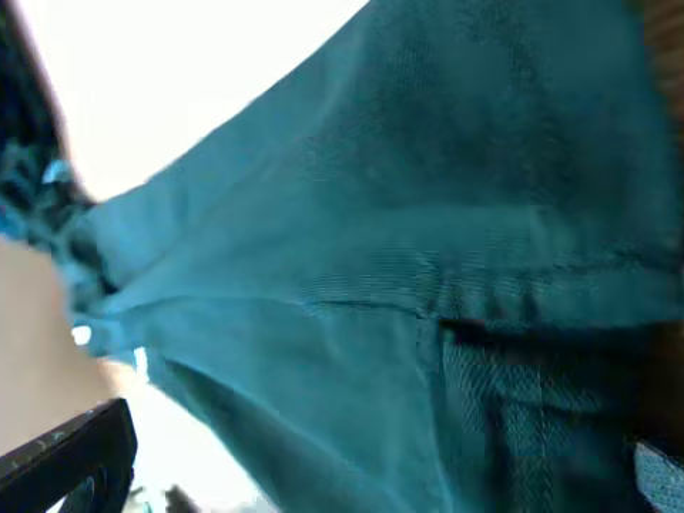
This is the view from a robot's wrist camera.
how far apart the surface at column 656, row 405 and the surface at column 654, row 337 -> Around 0.5 inches.
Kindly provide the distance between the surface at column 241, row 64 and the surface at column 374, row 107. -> Somewhere around 2.6 inches.
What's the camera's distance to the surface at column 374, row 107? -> Roughly 4.0 inches from the viewpoint.
